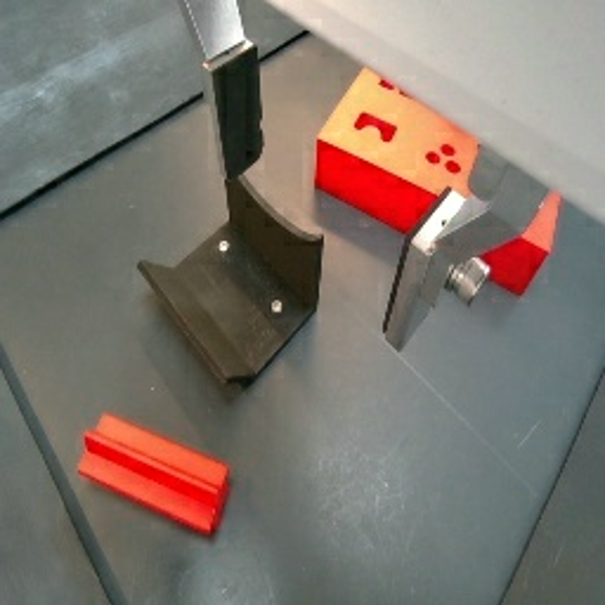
1. Looking at this photo, what's the depth of the fixture at pixel (239, 294), in m? Leave out the unit.
0.341
2. Depth reading at the surface at (194, 263), in m? Leave out the unit.
0.357
3. What is the distance between the camera and the surface at (180, 114), in m? Leave out the unit.
0.473
4. does the camera sit more than 0.13 meters from the surface at (405, 445)
Yep.
5. Report the point-to-point distance between the surface at (79, 74) and the fixture at pixel (239, 294). I need it in m. Leave out the unit.
0.281
6. I need to know if the surface at (438, 164) is closer than 0.8 meters to the camera.
Yep.
7. Looking at this photo, what's the depth of the surface at (171, 202), in m? Leave out the unit.
0.402
8. How far is the surface at (79, 74) from me, looking through this camera, in m? Leave out the unit.
0.415
